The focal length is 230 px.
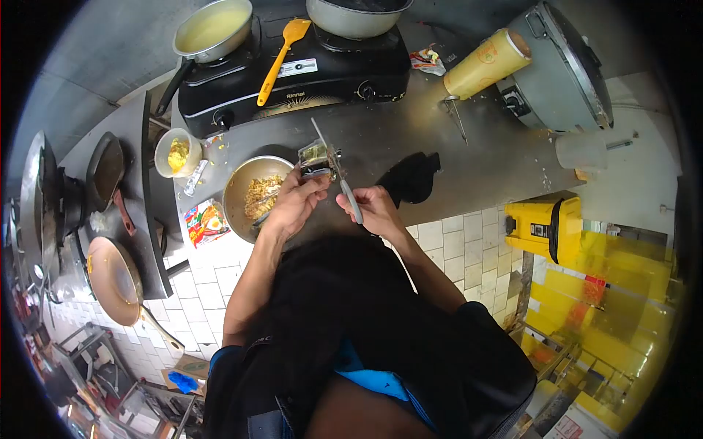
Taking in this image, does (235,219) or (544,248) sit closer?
(235,219)

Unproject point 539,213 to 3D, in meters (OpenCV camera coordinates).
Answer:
(1.341, -0.096, 1.154)

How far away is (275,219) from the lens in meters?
0.356

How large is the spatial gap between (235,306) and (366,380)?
29.2 cm

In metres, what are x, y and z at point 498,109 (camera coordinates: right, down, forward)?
(0.555, -0.430, 0.606)

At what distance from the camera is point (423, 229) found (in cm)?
144.1

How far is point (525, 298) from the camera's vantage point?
1617 millimetres

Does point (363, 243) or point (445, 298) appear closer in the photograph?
point (445, 298)

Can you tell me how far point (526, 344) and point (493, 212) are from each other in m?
1.481

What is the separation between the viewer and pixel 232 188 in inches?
18.06

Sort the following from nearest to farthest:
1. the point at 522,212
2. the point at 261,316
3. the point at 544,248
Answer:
the point at 261,316, the point at 544,248, the point at 522,212

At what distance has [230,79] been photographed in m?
0.399

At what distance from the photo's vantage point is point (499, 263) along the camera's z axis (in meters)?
1.548

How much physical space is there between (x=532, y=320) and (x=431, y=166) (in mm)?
2289

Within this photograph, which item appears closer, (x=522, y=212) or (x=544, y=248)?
(x=544, y=248)

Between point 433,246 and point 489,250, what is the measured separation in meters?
0.549

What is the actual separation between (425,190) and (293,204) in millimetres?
367

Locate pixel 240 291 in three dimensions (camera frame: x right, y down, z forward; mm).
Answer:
(-190, 115, 355)

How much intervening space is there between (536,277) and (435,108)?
2.034m

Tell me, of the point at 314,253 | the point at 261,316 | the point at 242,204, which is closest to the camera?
the point at 261,316

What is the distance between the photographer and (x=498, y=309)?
1603 mm

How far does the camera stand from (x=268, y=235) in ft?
1.180

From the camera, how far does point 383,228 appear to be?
14.93 inches
